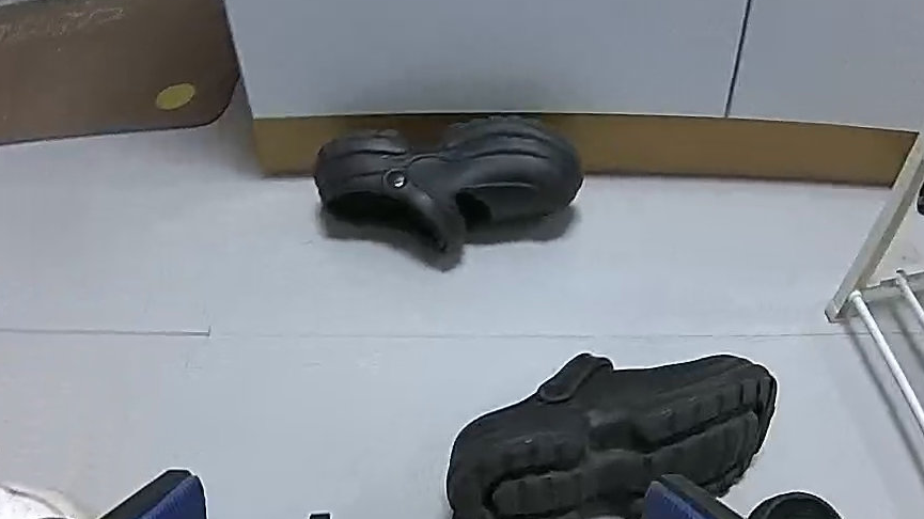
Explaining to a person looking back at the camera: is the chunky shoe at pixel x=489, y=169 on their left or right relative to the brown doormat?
left
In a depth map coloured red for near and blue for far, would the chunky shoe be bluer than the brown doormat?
no
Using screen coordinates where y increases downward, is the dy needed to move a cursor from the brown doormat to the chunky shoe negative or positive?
positive
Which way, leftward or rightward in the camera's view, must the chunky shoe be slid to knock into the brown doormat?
leftward
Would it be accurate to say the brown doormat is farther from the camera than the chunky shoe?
yes
